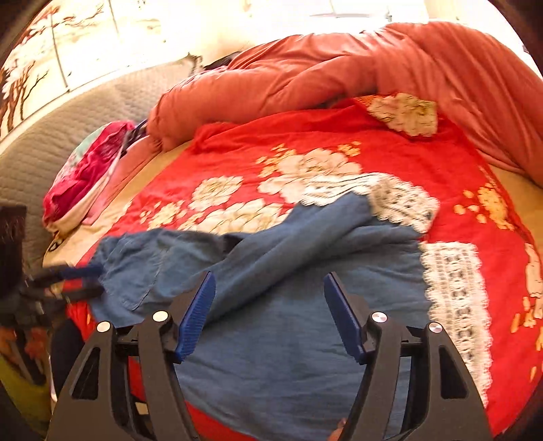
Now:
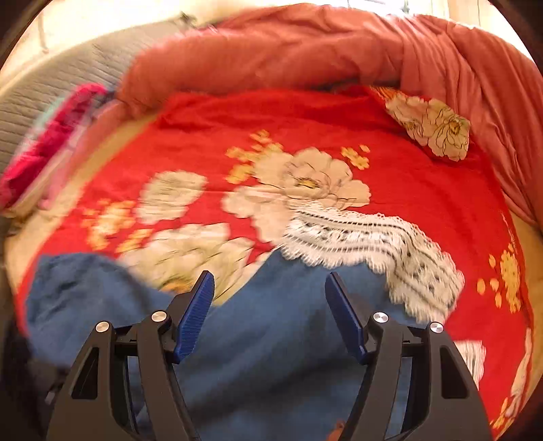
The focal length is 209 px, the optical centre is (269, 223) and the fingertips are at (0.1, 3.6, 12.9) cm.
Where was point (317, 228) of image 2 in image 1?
[323, 188]
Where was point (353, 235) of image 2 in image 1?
[347, 186]
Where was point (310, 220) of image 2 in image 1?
[318, 185]
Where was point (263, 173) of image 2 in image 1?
[284, 168]
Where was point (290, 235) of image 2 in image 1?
[306, 194]
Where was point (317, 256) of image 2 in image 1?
[325, 201]
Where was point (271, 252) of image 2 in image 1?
[295, 205]
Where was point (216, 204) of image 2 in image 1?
[252, 190]
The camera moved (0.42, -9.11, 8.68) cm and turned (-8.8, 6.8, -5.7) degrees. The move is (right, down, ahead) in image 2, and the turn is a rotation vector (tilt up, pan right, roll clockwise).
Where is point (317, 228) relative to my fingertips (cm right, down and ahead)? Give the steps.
Same point in image 1: (323, 188)
Lens distortion: small
Without the rotation = (323, 188) rotated by (8.8, -6.8, 5.7) degrees = (303, 160)
Shift in y = 160 - 228 = -68 px
Pixels from centre = 160 - 223 = -63 px
Depth = (focal length * move down - pixels from centre * move ahead) / shift = (209 * (-9.11) - (-63) * 8.68) / (-68) = (-1903.99 - (-546.84)) / (-68) = -1357.15 / (-68) = 20.0 cm
Right of the camera = (x - centre x) * depth / focal length = (317 - 269) * 20.0 / 209 = 4.6 cm
Down from the camera = (y - centre y) * depth / focal length = (228 - 223) * 20.0 / 209 = 0.5 cm
From the fingertips = (right, down, depth) - fingertips = (4.6, 0.5, 20.0) - (0.1, 3.6, 12.9) = (4.5, -3.1, 7.1) cm
If I closed now, would that point be between the fingertips? no
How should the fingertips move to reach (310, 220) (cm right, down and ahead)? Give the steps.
Same point in image 1: (318, 185)
Lens distortion: small
Without the rotation = (318, 185) rotated by (8.8, -6.8, 5.7) degrees = (299, 156)
Shift in y = 156 - 220 = -64 px
Pixels from centre = 156 - 223 = -67 px
Depth = (focal length * move down - pixels from centre * move ahead) / shift = (209 * (-9.11) - (-67) * 8.68) / (-64) = (-1903.99 - (-581.56)) / (-64) = -1322.43 / (-64) = 20.7 cm
Right of the camera = (x - centre x) * depth / focal length = (310 - 269) * 20.7 / 209 = 4.1 cm
Down from the camera = (y - centre y) * depth / focal length = (220 - 223) * 20.7 / 209 = -0.3 cm
From the fingertips = (right, down, depth) - fingertips = (4.1, -0.3, 20.7) - (0.1, 3.6, 12.9) = (4.0, -3.9, 7.8) cm
If I closed now, would that point be between the fingertips? no
